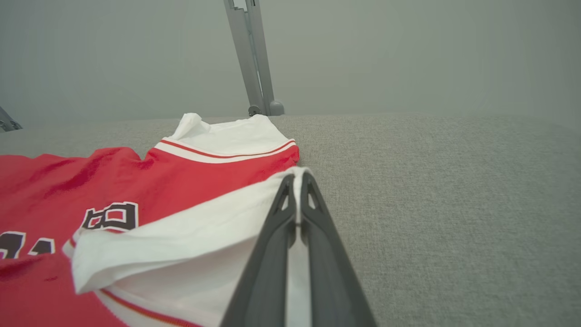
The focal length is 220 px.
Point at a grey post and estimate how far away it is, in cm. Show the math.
Location: (251, 55)
Edges: (238, 61), (267, 54)
Size in the image = sqrt((267 - 238)**2 + (61 - 54)**2) = 30 px
Actual size ~ 7.6 cm
Depth = focal length * actual size / size in the image = 220 * 7.6 / 30 = 55.7 cm
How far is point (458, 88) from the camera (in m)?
0.546
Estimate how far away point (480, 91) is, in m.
0.542
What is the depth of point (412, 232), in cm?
16.3
